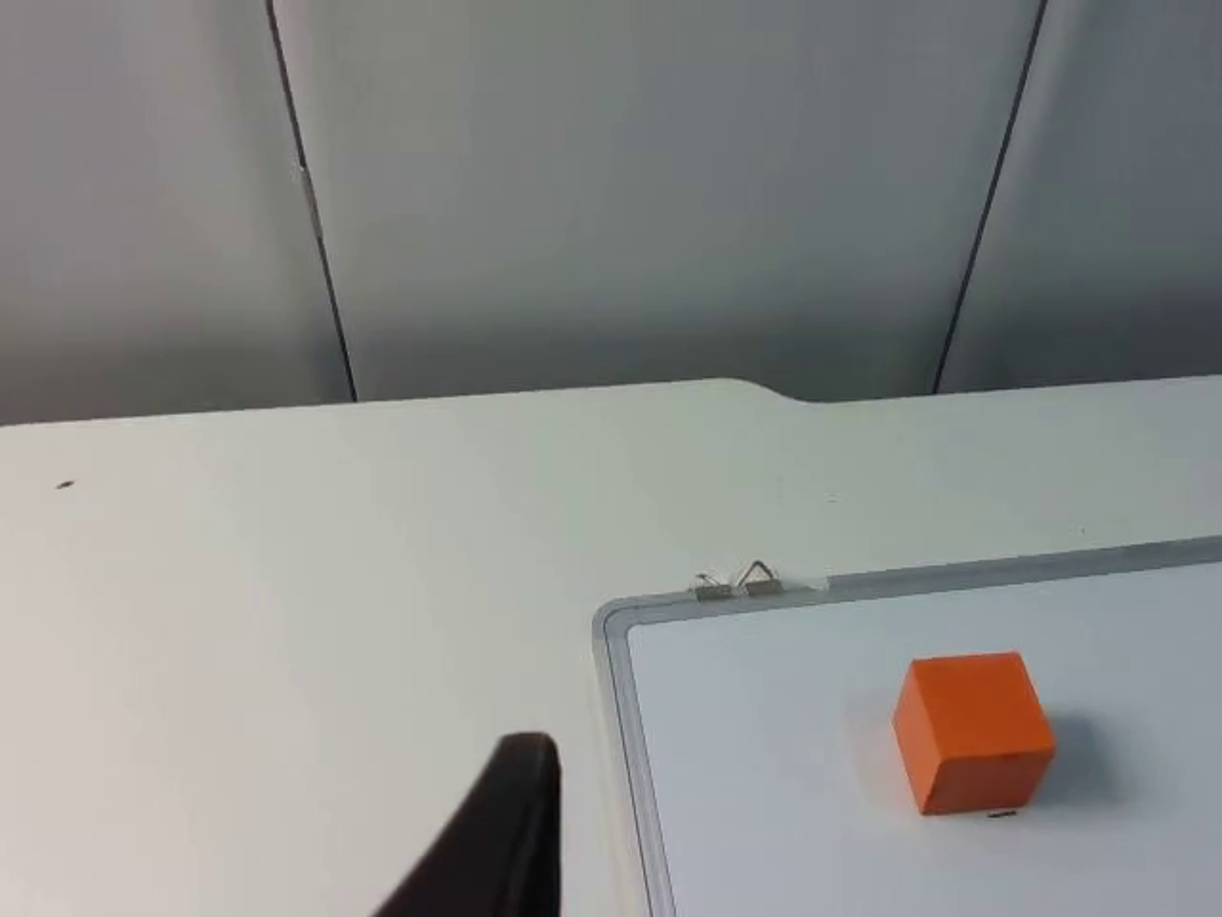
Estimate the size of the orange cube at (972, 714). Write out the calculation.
Physical size ≈ 6.9 cm
Edges: (969, 654), (978, 812)
Apparent size = √((978 - 969)² + (812 - 654)²) = 158 px
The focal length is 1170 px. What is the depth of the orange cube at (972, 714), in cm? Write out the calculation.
Distance from the camera = focal length · physical size / apparent size = 1170 · 6.9 / 158 = 51.1 cm
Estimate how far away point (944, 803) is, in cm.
51.1
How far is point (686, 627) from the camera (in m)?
0.595
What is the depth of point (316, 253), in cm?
70.7
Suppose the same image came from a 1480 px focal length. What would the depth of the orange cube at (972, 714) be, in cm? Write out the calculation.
Distance from the camera = focal length · physical size / apparent size = 1480 · 6.9 / 158 = 64.6 cm
